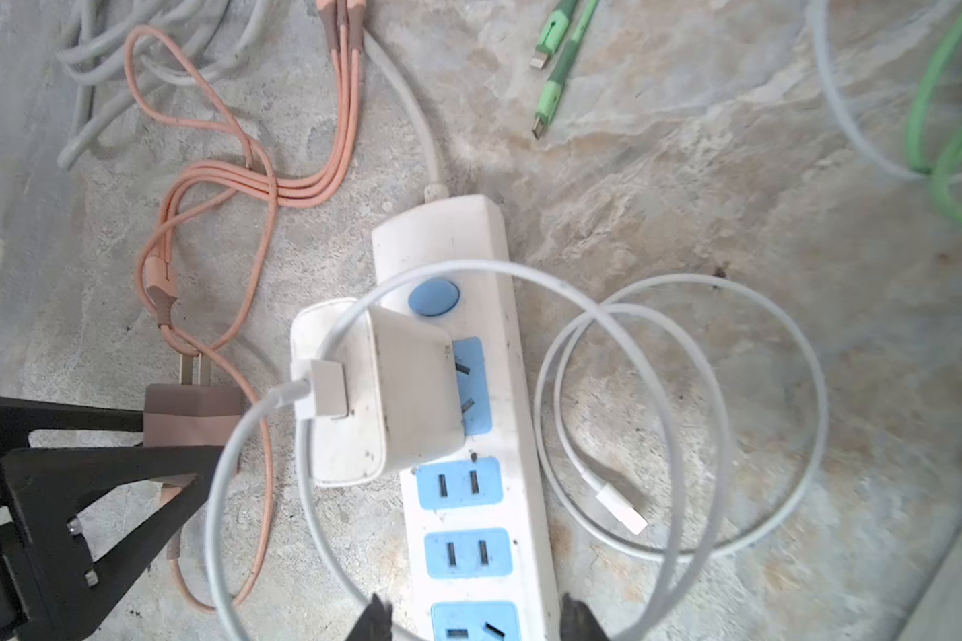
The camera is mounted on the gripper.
[request] If the arm drove the camera straight at either of the white cube charger or the round blue button seen at (432, 297) at the same speed, which would leave more time to stop before impact?
[reply] the round blue button
[request] In a depth map coloured red for near and blue for far, would the white cube charger be redder than the power strip?
[reply] yes
